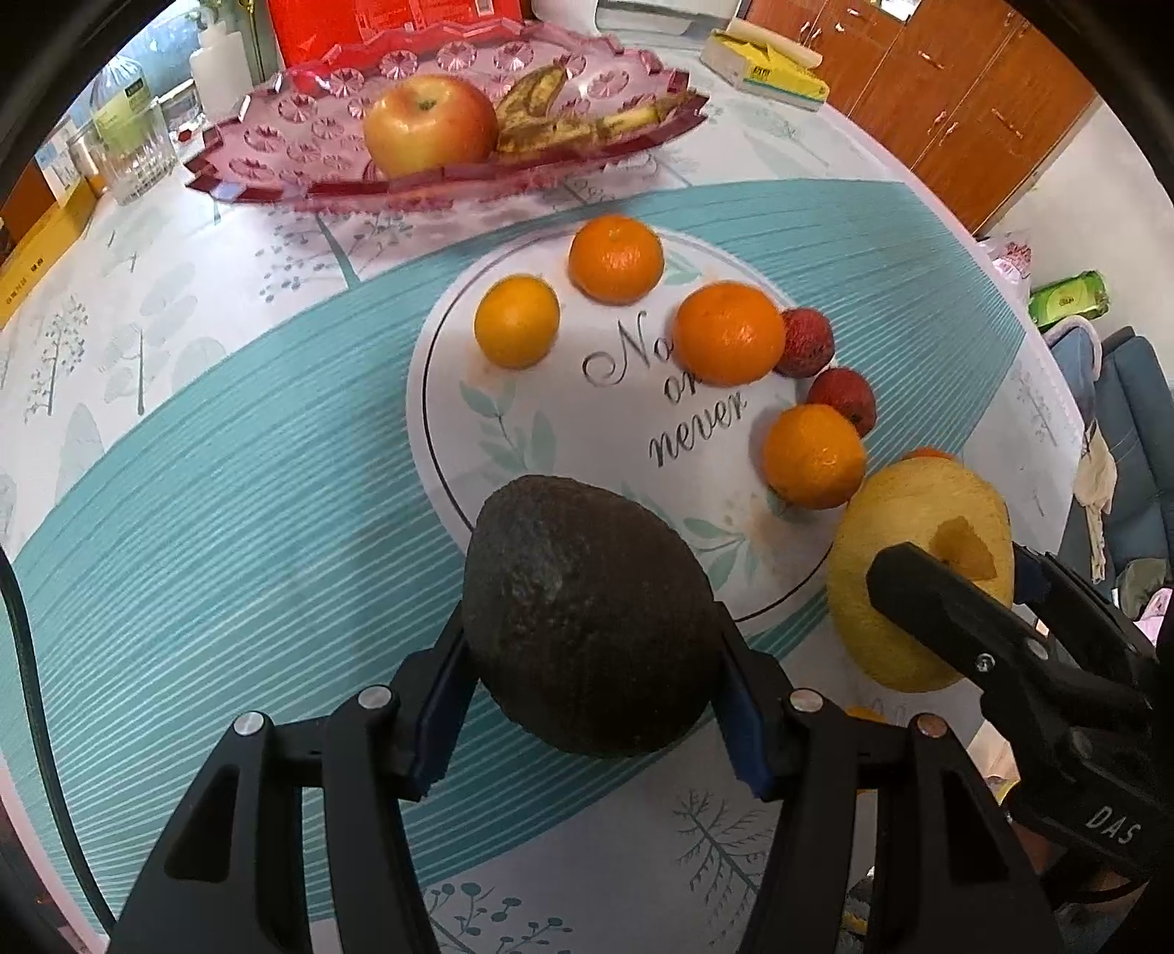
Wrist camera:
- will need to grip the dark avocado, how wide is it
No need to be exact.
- Approx. 53mm.
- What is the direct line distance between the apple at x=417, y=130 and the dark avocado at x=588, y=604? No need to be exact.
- Approx. 208mm.
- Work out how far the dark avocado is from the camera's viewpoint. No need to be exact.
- Approx. 80mm.
